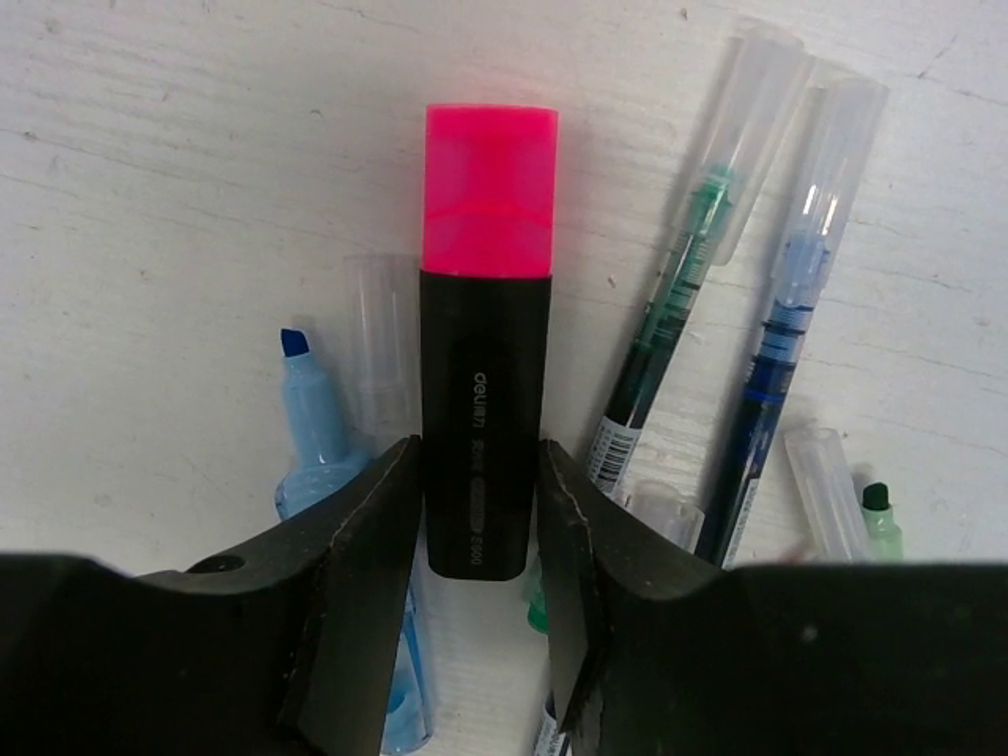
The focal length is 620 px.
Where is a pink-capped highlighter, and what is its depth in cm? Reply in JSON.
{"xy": [492, 153], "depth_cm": 11.5}
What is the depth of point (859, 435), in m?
0.145
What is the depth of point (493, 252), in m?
0.120
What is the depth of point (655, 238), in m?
0.134
